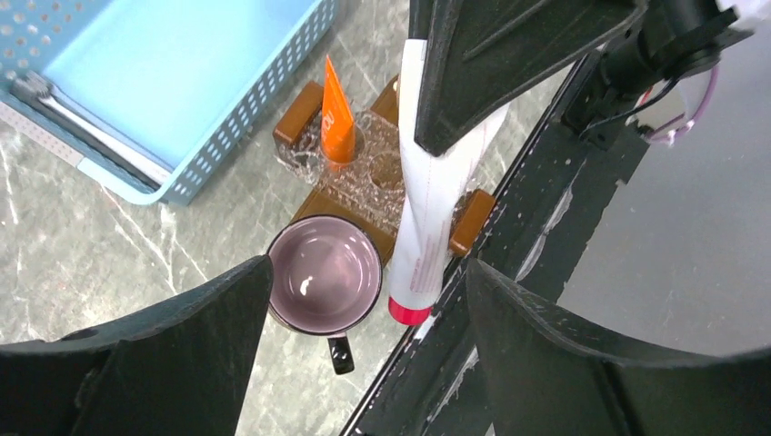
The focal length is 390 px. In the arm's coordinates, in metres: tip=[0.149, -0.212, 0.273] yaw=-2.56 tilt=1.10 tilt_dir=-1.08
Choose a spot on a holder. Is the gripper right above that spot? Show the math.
Holder: pixel (382, 182)
Spot straight below the gripper: (336, 287)
Offset right in the picture ~ 0.033 m
Offset up in the picture ~ 0.088 m
Picture right, in the arm's axes = (cos(yaw), sin(yaw)) = (cos(-2.56), sin(-2.56)) = (-0.836, -0.549)
Picture up, in the arm's axes = (-sin(yaw), cos(yaw)) = (0.549, -0.836)
Move = offset right * picture right + offset up * picture up = 0.033 * (-0.836, -0.549) + 0.088 * (0.549, -0.836) = (0.021, -0.092) m
Goal = tip + move = (0.149, -0.212) + (0.021, -0.092) = (0.170, -0.304) m
Distance to move = sqrt(0.021**2 + (-0.092)**2) = 0.094 m
Lined up (within 0.02 m)? 0.094 >= 0.02, so no
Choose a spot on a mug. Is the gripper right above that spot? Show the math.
Mug: pixel (323, 273)
Spot straight below the gripper: (336, 287)
Offset right in the picture ~ -0.013 m
Offset up in the picture ~ 0.012 m
Picture right, in the arm's axes = (cos(yaw), sin(yaw)) = (cos(-2.56), sin(-2.56)) = (-0.836, -0.549)
Picture up, in the arm's axes = (-sin(yaw), cos(yaw)) = (0.549, -0.836)
Move = offset right * picture right + offset up * picture up = -0.013 * (-0.836, -0.549) + 0.012 * (0.549, -0.836) = (0.017, -0.003) m
Goal = tip + move = (0.149, -0.212) + (0.017, -0.003) = (0.166, -0.215) m
Distance to move = sqrt(0.017**2 + (-0.003)**2) = 0.017 m
Lined up (within 0.02 m)? 0.017 < 0.02, so yes
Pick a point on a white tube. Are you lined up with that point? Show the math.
White tube: pixel (427, 209)
Spot straight below the gripper: (336, 287)
Offset right in the picture ~ 0.026 m
Offset up in the picture ~ 0.026 m
Picture right, in the arm's axes = (cos(yaw), sin(yaw)) = (cos(-2.56), sin(-2.56)) = (-0.836, -0.549)
Picture up, in the arm's axes = (-sin(yaw), cos(yaw)) = (0.549, -0.836)
Move = offset right * picture right + offset up * picture up = 0.026 * (-0.836, -0.549) + 0.026 * (0.549, -0.836) = (-0.007, -0.036) m
Goal = tip + move = (0.149, -0.212) + (-0.007, -0.036) = (0.142, -0.248) m
Distance to move = sqrt((-0.007)**2 + (-0.036)**2) = 0.037 m
Lined up (within 0.02 m)? 0.037 >= 0.02, so no
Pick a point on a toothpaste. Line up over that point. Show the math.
Toothpaste: pixel (337, 113)
Spot straight below the gripper: (336, 287)
Offset right in the picture ~ -0.010 m
Offset up in the picture ~ 0.112 m
Picture right, in the arm's axes = (cos(yaw), sin(yaw)) = (cos(-2.56), sin(-2.56)) = (-0.836, -0.549)
Picture up, in the arm's axes = (-sin(yaw), cos(yaw)) = (0.549, -0.836)
Move = offset right * picture right + offset up * picture up = -0.010 * (-0.836, -0.549) + 0.112 * (0.549, -0.836) = (0.070, -0.088) m
Goal = tip + move = (0.149, -0.212) + (0.070, -0.088) = (0.219, -0.300) m
Distance to move = sqrt(0.070**2 + (-0.088)**2) = 0.112 m
Lined up before moving (within 0.02 m)? 0.112 >= 0.02, so no
